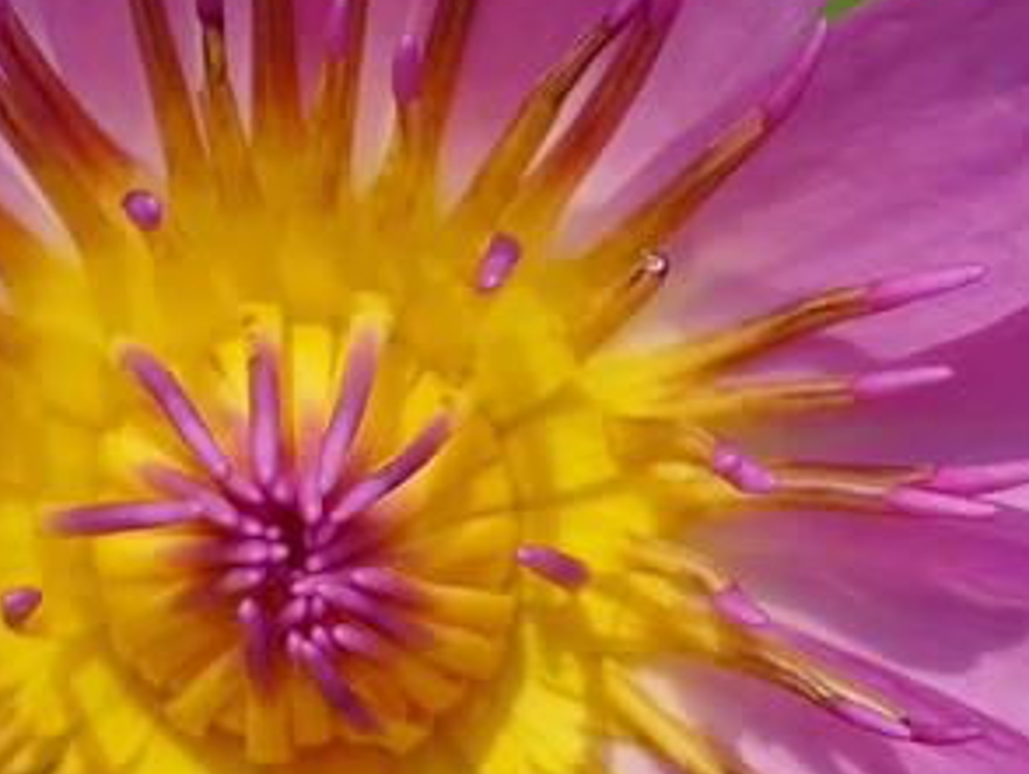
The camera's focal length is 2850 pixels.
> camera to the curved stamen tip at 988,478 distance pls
Roughly 11.2 cm.
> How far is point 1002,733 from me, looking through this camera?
Roughly 11.4 cm.
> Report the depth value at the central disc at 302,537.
Roughly 11.8 cm.
